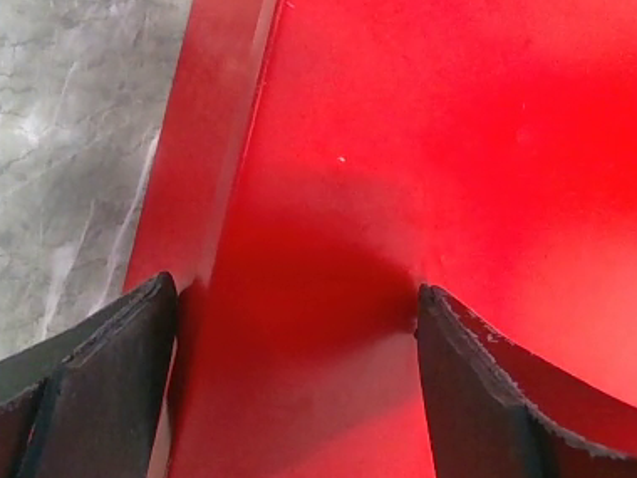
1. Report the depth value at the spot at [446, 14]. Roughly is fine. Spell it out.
Five inches.
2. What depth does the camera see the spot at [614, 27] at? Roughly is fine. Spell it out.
Six inches.
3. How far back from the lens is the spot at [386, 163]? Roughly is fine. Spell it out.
Five inches.
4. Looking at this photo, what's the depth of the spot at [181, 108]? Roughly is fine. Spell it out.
Seven inches.
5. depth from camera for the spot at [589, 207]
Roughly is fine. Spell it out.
Seven inches.
